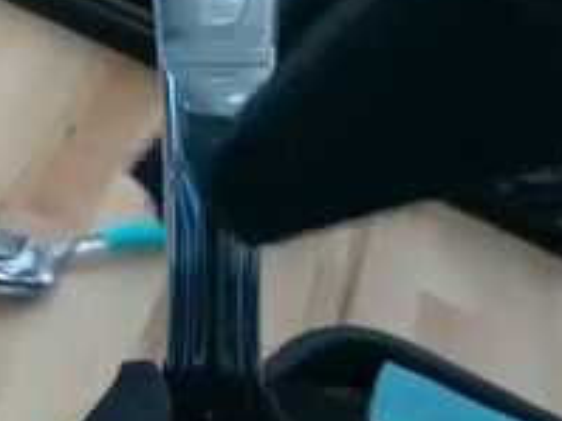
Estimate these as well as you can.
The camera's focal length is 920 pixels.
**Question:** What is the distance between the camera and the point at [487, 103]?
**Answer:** ~0.093 m

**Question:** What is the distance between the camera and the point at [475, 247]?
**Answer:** ~0.561 m

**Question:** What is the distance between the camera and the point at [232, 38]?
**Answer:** ~0.100 m

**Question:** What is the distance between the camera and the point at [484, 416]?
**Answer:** ~0.442 m

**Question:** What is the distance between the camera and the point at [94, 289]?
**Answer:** ~0.419 m

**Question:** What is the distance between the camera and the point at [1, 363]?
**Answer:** ~0.372 m

